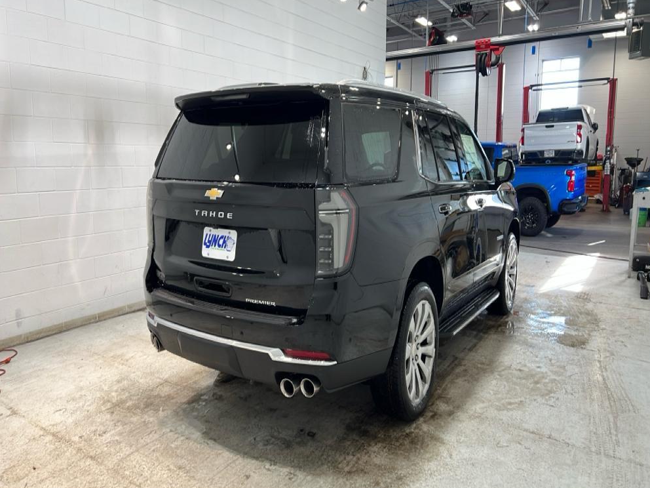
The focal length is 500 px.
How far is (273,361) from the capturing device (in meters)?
2.13

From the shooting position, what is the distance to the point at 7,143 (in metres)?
3.75

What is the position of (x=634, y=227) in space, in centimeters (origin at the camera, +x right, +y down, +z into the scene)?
(374, -20, 602)

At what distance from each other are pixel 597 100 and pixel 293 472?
1846 cm

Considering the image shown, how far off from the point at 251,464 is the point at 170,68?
4003 mm

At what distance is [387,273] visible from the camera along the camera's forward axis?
90.7 inches

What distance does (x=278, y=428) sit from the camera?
2665mm

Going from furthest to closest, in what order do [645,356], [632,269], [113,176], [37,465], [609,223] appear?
1. [609,223]
2. [632,269]
3. [113,176]
4. [645,356]
5. [37,465]

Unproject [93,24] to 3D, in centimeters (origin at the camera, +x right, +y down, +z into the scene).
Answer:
(-197, -187, 424)

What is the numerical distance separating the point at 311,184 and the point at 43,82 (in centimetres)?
302

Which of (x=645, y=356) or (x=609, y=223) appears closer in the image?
(x=645, y=356)

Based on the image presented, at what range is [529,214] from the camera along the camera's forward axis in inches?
374

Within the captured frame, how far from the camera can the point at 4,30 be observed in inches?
144

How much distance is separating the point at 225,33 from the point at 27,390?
162 inches

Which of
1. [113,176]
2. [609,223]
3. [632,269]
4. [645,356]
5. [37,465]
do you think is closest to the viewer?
[37,465]

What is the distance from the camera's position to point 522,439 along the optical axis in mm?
2553

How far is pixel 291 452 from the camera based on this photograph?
244 centimetres

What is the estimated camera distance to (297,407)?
114 inches

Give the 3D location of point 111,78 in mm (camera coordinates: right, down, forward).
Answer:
(-1898, -1472, 4431)

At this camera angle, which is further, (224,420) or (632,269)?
(632,269)

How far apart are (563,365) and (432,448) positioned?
60.6 inches

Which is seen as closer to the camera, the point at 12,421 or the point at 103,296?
the point at 12,421

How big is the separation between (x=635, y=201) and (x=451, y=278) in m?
3.94
